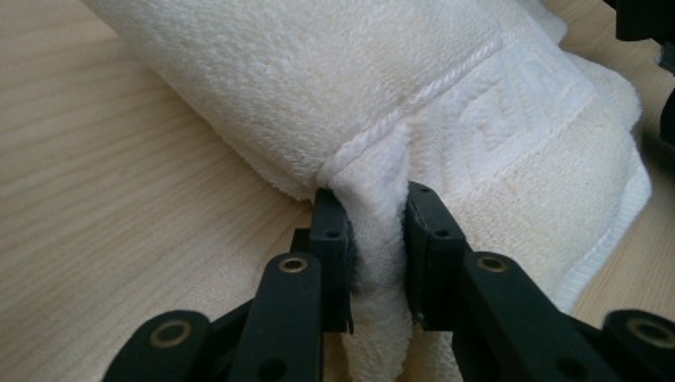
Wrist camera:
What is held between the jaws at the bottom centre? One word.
Towel

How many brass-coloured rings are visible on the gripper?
There are four brass-coloured rings visible.

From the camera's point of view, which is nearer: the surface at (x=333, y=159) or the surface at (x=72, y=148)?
The surface at (x=333, y=159)

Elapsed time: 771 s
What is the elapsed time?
The elapsed time is 771 s.

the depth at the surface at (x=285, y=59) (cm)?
8.4 centimetres

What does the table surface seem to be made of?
Light-coloured wood

